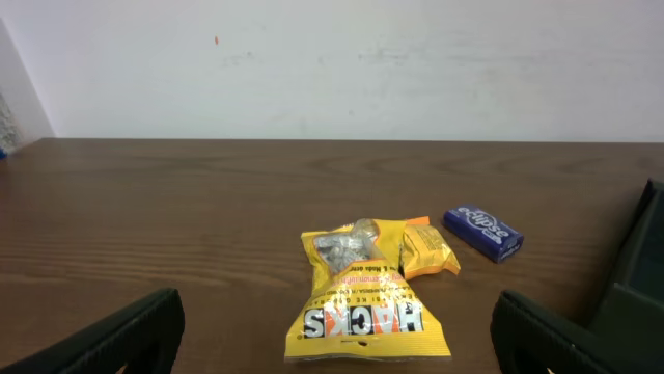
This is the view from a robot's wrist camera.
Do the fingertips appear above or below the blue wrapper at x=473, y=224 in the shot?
Below.

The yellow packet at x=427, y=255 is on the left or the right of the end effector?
Right!

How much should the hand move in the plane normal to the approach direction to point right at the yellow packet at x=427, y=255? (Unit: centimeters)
Right by 9 cm, down by 12 cm.

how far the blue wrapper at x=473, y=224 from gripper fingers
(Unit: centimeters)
Roughly 30 cm.

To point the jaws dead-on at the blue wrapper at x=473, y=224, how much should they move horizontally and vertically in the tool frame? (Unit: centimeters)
Right by 15 cm, down by 12 cm.

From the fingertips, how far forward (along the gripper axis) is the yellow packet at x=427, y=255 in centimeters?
Approximately 19 cm.

